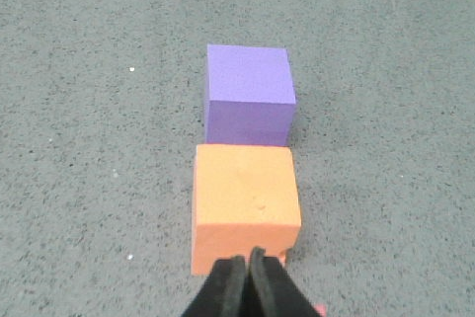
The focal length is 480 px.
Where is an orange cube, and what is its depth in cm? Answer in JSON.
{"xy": [246, 204], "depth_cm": 27.6}
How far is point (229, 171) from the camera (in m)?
0.291
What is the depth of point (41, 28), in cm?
44.7
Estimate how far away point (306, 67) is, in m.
0.459
